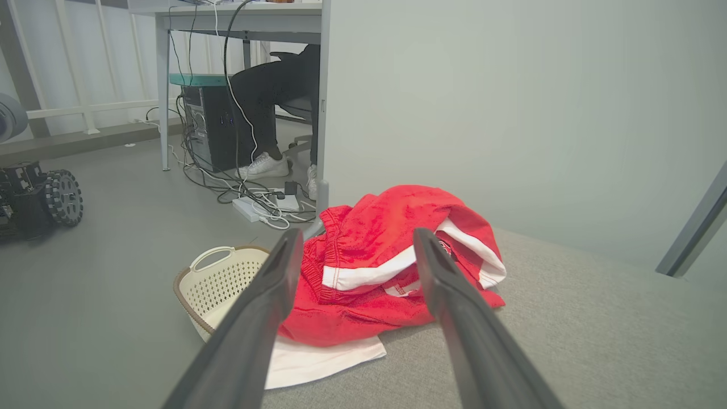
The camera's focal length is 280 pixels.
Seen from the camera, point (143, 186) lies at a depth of 54 inches.
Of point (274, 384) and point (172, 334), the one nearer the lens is point (274, 384).
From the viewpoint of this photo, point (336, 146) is 36 inches away.
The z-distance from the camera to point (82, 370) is 22 inches.
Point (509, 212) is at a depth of 30 inches.
